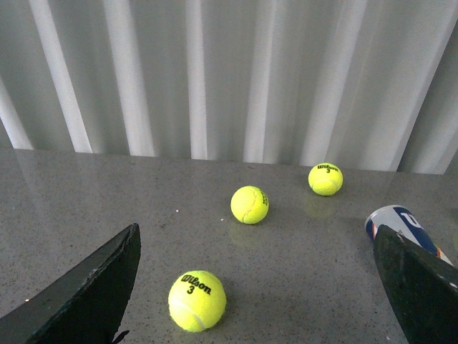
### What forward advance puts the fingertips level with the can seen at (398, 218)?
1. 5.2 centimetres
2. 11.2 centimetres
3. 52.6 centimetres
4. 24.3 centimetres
4

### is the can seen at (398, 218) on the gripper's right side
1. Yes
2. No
1

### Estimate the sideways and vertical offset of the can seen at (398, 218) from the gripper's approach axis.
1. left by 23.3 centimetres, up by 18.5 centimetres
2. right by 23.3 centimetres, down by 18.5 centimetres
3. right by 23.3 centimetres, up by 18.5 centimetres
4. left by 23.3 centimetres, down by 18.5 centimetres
2

